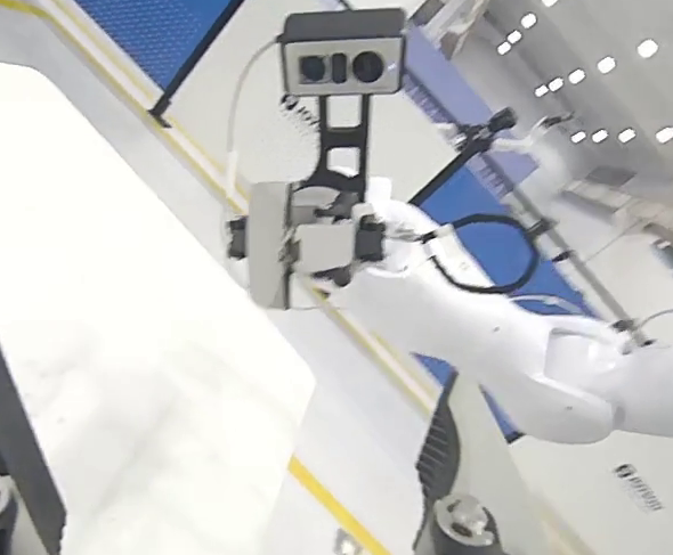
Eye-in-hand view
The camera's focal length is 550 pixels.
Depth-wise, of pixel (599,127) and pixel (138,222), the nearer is pixel (138,222).
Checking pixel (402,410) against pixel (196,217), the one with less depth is pixel (196,217).
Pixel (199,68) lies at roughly 318 cm from the camera.
